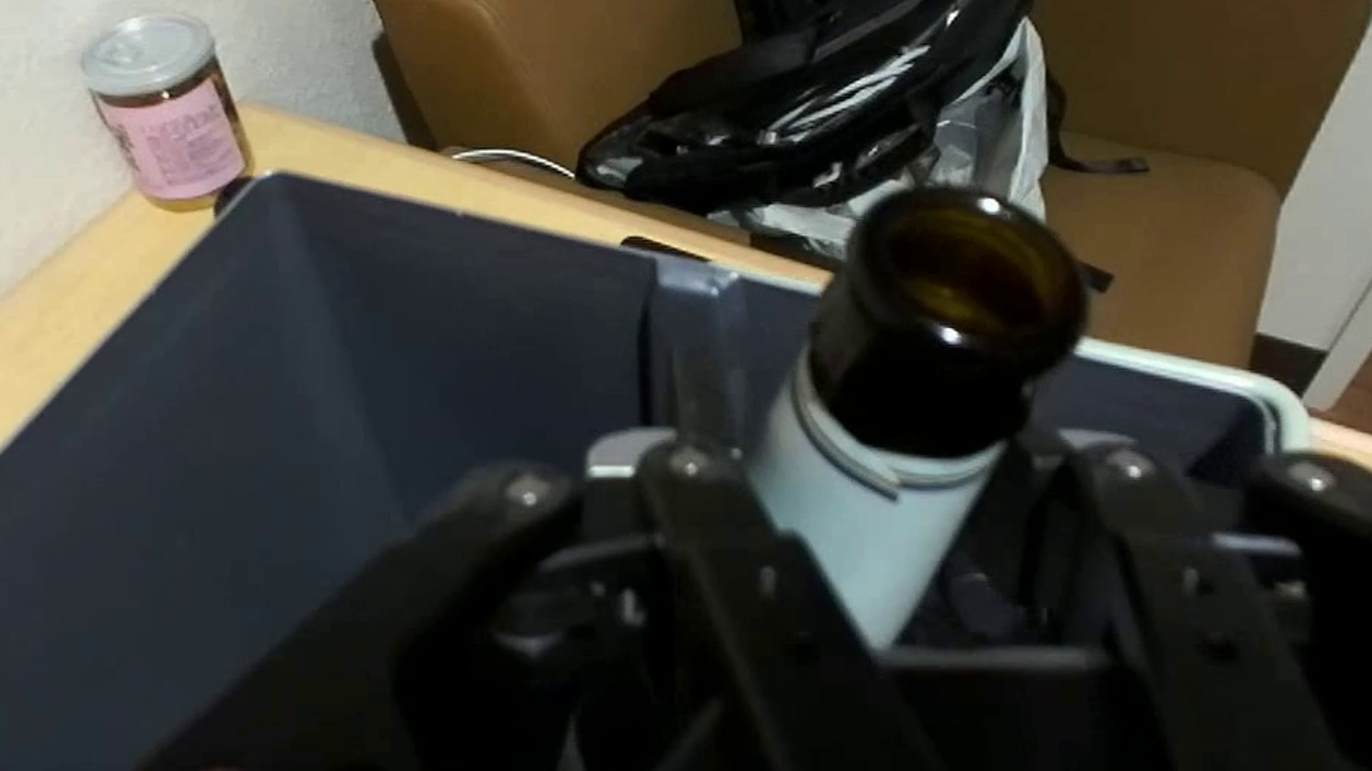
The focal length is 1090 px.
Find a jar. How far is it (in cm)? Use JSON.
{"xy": [151, 67], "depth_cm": 72.2}
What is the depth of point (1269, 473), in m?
0.12
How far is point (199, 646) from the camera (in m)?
0.25
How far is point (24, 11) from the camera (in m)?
0.69
